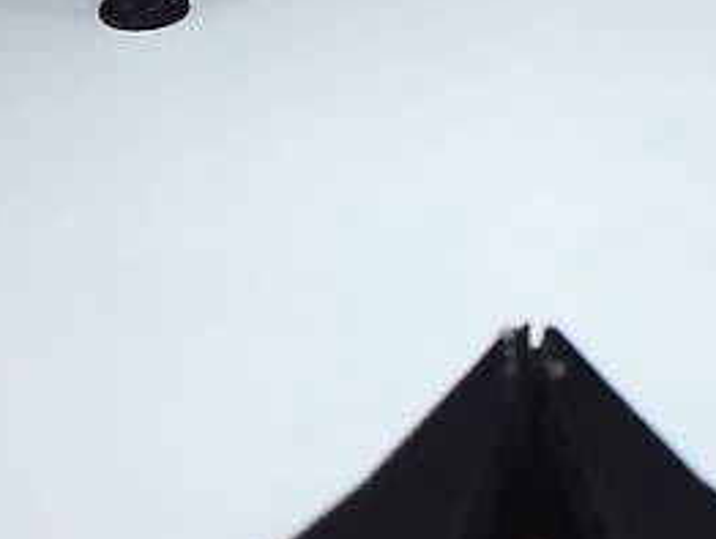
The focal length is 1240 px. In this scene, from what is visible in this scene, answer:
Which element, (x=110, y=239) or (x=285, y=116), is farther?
(x=285, y=116)

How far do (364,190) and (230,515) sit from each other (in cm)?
10.7

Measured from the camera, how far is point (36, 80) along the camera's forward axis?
388 millimetres

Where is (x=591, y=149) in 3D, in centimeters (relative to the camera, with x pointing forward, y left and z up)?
(34.3, -6.5, 3.3)

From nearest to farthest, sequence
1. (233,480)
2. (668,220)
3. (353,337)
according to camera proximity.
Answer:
1. (233,480)
2. (353,337)
3. (668,220)

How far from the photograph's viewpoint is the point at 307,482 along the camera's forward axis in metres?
0.26

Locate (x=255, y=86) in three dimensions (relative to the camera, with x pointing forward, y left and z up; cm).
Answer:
(37.8, 3.1, 5.5)

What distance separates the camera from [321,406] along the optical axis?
0.903 ft

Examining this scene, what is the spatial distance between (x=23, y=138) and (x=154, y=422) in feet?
0.40

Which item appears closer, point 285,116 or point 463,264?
point 463,264

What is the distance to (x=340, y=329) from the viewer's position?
0.29 meters

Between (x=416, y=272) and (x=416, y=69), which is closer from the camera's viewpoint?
(x=416, y=272)

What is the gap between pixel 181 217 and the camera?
33.0cm

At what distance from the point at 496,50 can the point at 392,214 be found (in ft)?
0.30

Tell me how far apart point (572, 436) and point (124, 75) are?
1.003 feet

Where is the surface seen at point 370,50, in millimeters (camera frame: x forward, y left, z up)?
(391, -3, 69)

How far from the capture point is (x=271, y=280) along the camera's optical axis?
0.31 meters

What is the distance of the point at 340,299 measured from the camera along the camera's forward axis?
0.989 feet

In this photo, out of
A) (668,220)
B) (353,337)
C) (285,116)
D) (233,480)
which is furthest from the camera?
(285,116)

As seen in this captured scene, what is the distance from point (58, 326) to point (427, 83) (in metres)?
0.13

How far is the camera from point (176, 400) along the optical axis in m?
0.28

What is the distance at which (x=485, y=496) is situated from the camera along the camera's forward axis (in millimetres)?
96

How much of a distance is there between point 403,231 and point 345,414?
63mm
